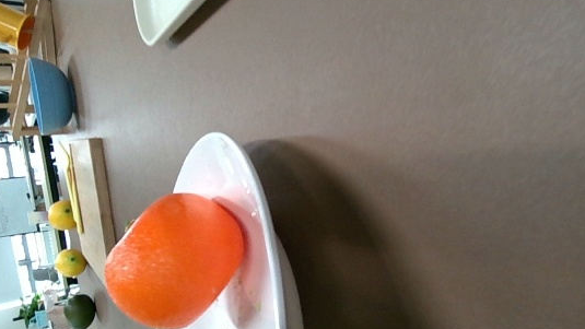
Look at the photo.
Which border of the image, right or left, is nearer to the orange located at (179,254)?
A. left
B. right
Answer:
A
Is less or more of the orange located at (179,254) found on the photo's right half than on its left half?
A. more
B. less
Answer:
B
